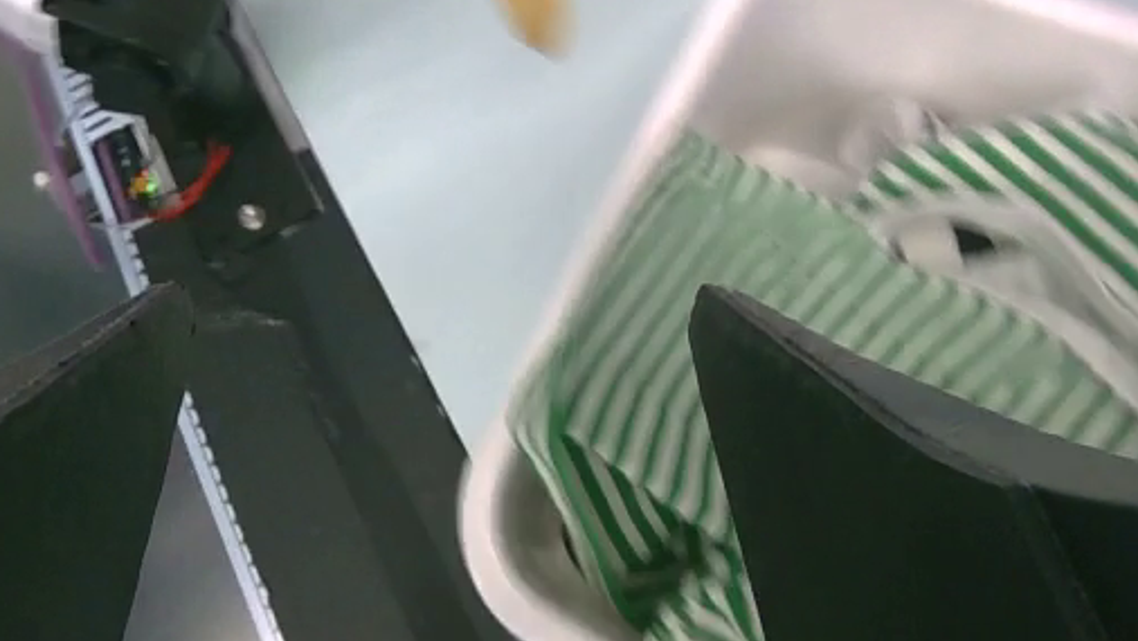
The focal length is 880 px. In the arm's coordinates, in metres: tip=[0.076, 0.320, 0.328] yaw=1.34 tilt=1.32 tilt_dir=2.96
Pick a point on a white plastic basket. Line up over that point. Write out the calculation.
White plastic basket: pixel (833, 16)
Going straight down, the gripper lands at: (527, 433)
Gap right in the picture: about 0.127 m
Gap up in the picture: about 0.164 m
Picture right, in the arm's axes = (cos(yaw), sin(yaw)) = (cos(1.34), sin(1.34)) = (0.229, 0.973)
Picture up, in the arm's axes = (-sin(yaw), cos(yaw)) = (-0.973, 0.229)
Move = gap right * picture right + gap up * picture up = 0.127 * (0.229, 0.973) + 0.164 * (-0.973, 0.229) = (-0.130, 0.161) m
Target = tip + move = (0.076, 0.320) + (-0.130, 0.161) = (-0.054, 0.481) m
Distance to move = sqrt((-0.130)^2 + 0.161^2) = 0.207 m
Lined up already (within 0.02 m)? 0.207 >= 0.02, so no
